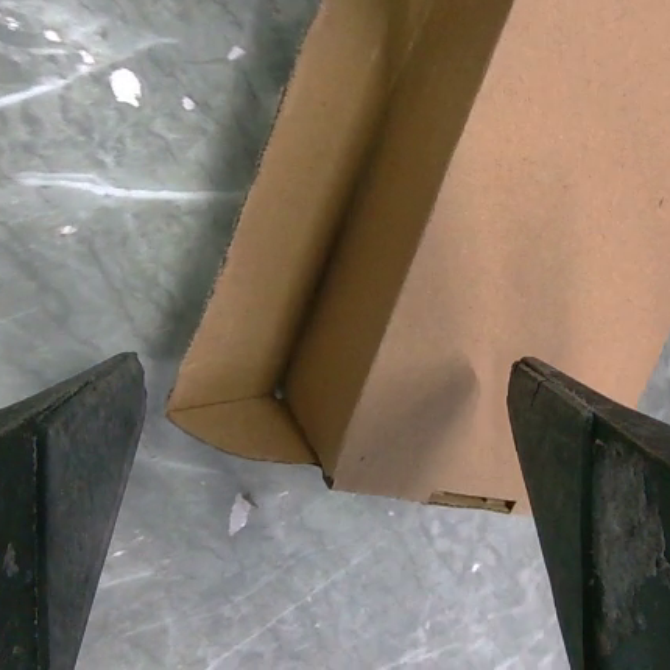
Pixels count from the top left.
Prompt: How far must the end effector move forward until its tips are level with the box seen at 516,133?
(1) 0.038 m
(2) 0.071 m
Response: (1)

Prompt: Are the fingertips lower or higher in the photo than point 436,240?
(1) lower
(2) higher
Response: (1)

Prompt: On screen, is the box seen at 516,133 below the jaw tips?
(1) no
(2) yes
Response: (1)

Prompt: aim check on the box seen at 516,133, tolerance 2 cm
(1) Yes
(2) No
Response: (2)

